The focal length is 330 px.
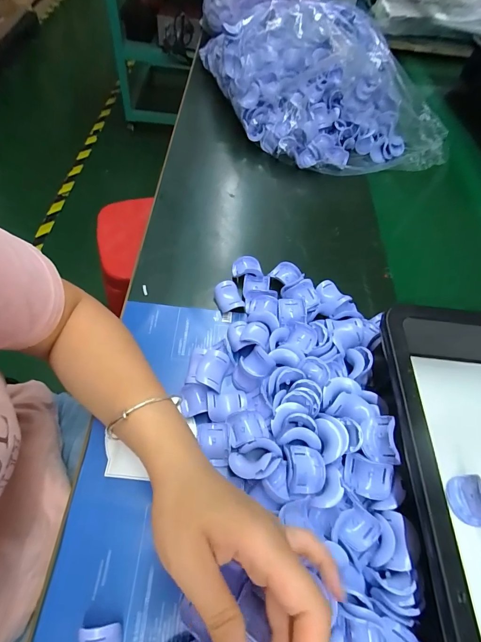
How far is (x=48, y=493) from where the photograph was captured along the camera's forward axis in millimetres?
327

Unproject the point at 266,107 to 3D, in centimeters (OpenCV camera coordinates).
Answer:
(3.5, -33.0, 50.0)

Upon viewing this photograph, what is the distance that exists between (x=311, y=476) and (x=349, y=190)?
406mm

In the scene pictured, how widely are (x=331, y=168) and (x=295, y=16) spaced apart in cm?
24.0

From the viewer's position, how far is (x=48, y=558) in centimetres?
31.7

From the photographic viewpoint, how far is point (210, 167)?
0.530 m

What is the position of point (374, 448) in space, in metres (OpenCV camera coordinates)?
(0.110, 0.107, 0.297)

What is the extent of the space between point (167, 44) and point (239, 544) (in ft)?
5.286

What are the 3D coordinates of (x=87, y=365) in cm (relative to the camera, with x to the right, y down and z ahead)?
(-13.9, 3.9, 28.3)

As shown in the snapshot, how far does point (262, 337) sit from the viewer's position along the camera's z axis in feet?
1.175

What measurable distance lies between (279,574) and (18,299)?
0.245 m

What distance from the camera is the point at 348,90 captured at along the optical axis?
499mm

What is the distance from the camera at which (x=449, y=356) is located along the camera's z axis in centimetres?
38.1

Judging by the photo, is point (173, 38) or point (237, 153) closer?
point (237, 153)

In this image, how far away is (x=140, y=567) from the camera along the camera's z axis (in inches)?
10.37

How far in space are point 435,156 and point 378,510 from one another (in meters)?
0.489

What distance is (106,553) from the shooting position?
0.874 feet

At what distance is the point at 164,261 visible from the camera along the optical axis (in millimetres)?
413

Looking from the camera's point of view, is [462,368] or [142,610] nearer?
[142,610]

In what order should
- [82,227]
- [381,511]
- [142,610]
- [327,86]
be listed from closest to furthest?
[142,610], [381,511], [327,86], [82,227]

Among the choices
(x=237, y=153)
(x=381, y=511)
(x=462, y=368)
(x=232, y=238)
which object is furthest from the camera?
(x=237, y=153)

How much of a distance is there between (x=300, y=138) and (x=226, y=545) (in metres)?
0.517

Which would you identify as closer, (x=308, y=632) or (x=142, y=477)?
(x=308, y=632)
